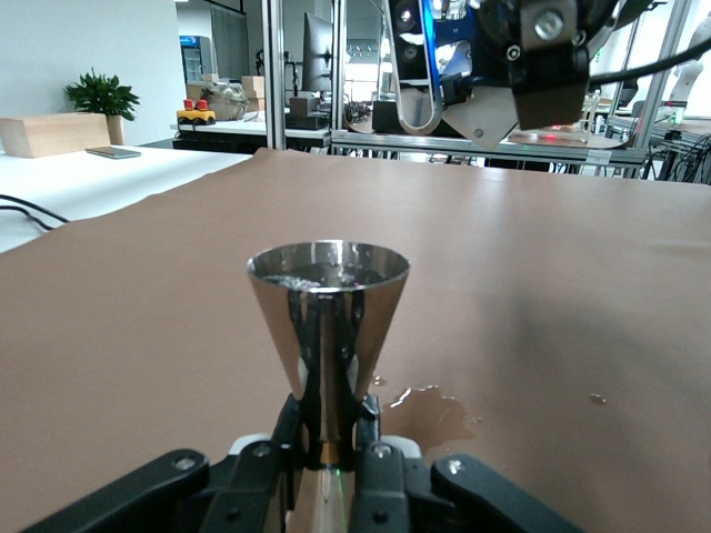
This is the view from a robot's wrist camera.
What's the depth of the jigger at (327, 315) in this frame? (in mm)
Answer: 111 mm
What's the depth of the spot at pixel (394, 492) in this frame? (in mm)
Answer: 98 mm
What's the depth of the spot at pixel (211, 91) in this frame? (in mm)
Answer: 1938 mm
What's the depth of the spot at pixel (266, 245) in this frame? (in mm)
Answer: 551 mm
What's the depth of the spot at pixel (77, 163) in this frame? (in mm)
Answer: 1030 mm
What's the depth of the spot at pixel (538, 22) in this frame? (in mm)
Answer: 217 mm
